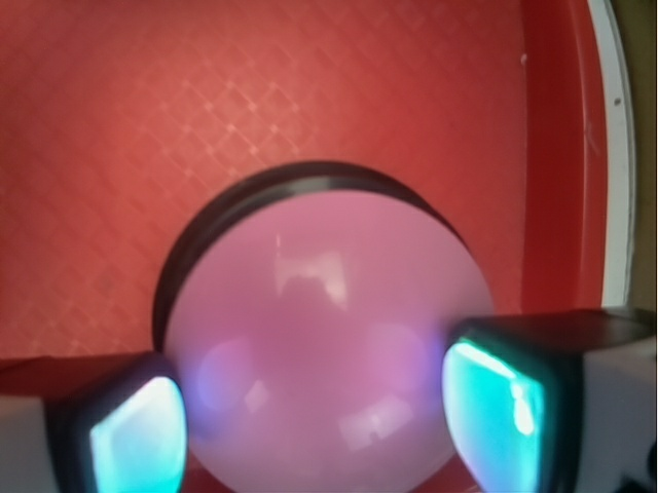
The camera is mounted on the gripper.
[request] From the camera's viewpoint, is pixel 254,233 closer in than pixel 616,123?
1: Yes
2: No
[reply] 1
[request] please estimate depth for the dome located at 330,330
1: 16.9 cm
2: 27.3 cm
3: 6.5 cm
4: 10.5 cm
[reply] 3
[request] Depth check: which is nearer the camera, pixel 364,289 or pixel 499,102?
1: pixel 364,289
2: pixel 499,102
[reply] 1
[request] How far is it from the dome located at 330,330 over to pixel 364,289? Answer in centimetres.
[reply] 1.0 cm
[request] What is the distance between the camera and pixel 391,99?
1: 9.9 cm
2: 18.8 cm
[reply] 1
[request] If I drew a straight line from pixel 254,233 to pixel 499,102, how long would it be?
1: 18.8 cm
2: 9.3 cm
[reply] 2
